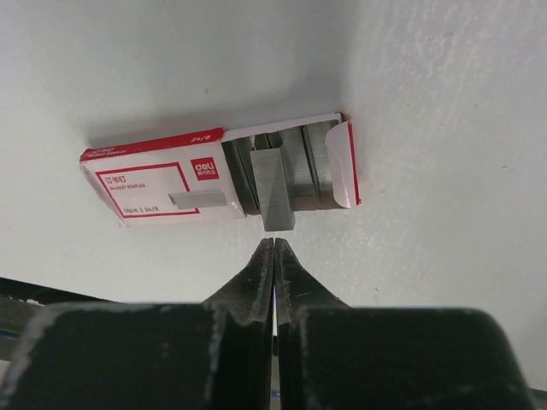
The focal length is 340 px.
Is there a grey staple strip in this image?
yep
